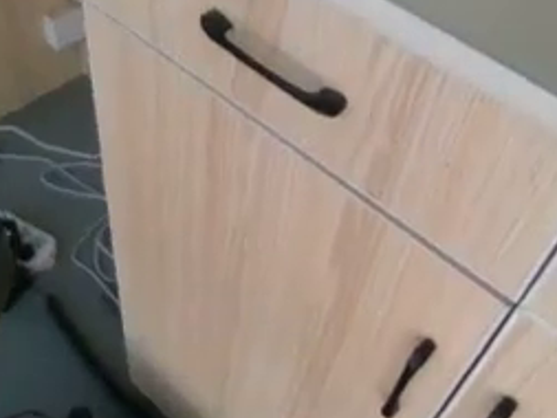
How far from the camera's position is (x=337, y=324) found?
0.667m

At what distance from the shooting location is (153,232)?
2.709 ft

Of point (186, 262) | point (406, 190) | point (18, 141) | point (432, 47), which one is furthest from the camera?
point (18, 141)

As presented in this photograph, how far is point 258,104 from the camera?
0.555 metres

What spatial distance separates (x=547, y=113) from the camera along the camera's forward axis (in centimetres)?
39.1

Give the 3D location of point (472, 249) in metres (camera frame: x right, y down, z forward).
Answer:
(0.130, 0.028, 0.490)

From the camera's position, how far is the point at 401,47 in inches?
17.09

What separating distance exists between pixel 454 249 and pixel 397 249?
0.175 feet

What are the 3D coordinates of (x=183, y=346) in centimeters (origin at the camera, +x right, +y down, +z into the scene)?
(-13.1, 19.2, 98.3)

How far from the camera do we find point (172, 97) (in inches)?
24.82

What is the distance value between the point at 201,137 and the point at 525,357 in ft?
1.053

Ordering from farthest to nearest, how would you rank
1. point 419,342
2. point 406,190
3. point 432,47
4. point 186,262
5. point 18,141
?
point 18,141, point 186,262, point 419,342, point 406,190, point 432,47

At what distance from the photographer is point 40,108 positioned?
157.3 cm

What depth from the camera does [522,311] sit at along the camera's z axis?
49.2cm

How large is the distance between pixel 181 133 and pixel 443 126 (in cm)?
28.1

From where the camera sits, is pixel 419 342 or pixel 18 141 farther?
pixel 18 141

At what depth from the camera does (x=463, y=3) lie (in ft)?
1.376

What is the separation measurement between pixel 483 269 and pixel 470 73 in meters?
0.147

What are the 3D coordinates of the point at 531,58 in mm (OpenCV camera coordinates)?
(134, -79, 397)

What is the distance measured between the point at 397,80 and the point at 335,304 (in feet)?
0.848

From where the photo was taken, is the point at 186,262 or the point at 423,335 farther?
the point at 186,262

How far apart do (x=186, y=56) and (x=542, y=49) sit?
0.929ft

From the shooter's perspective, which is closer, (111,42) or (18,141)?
(111,42)
